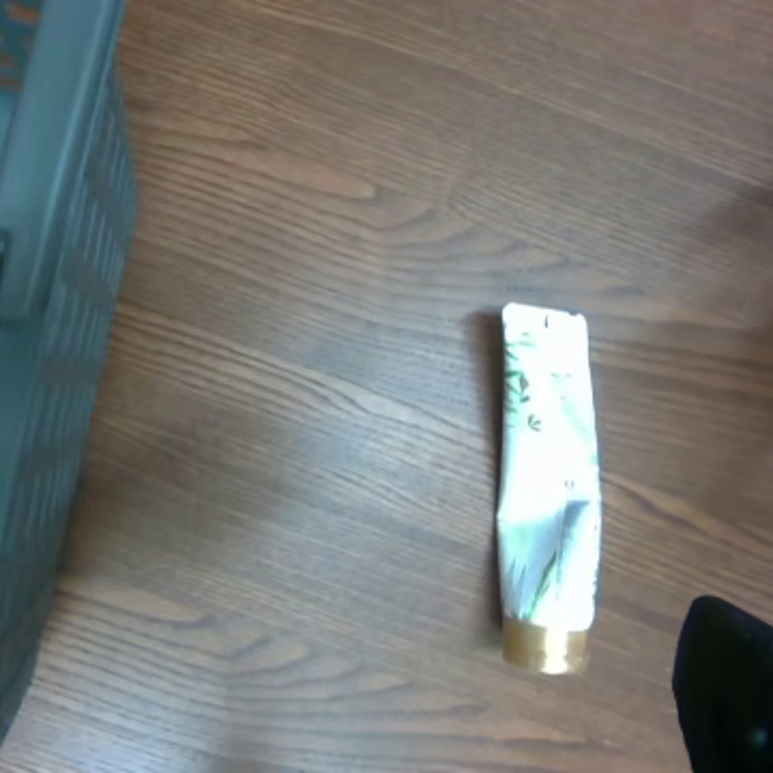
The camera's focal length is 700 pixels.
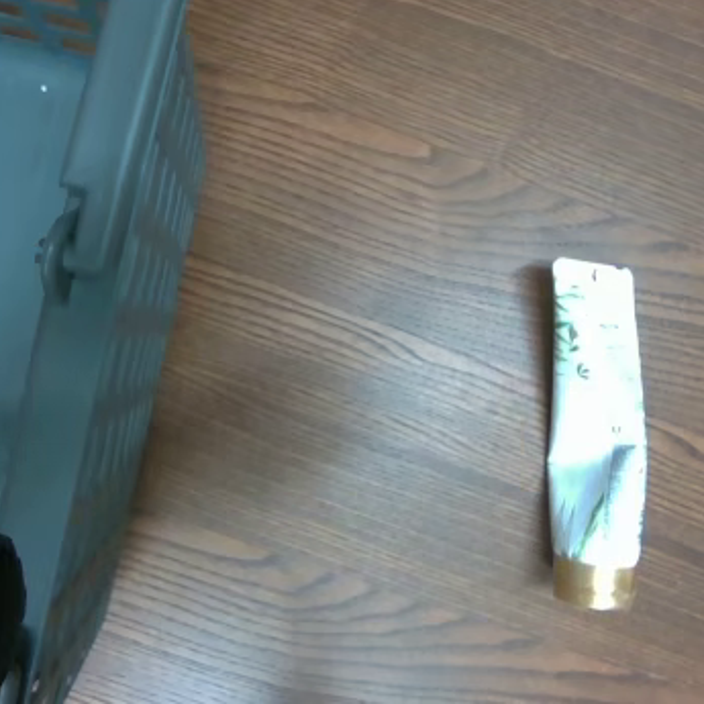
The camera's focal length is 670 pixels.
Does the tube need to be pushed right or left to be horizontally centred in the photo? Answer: Left
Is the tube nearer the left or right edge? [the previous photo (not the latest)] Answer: Right
